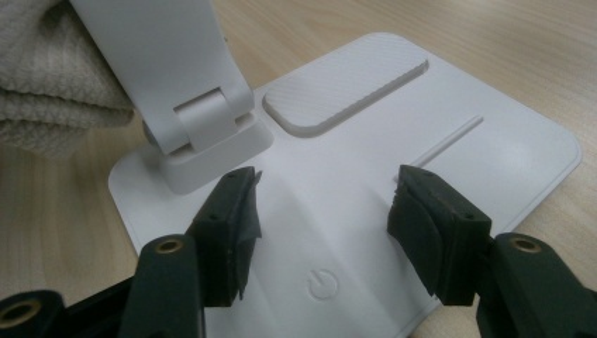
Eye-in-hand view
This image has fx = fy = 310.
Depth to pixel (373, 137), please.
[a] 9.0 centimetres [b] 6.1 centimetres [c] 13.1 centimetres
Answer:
c
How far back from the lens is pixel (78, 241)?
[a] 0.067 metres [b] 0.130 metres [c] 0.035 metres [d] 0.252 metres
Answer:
b
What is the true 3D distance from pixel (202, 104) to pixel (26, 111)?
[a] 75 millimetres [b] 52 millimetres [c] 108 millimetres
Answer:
b
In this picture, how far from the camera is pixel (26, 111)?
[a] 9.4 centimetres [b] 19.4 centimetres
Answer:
a
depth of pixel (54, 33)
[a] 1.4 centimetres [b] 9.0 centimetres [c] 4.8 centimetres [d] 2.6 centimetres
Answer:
b
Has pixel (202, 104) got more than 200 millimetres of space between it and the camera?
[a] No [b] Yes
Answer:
a
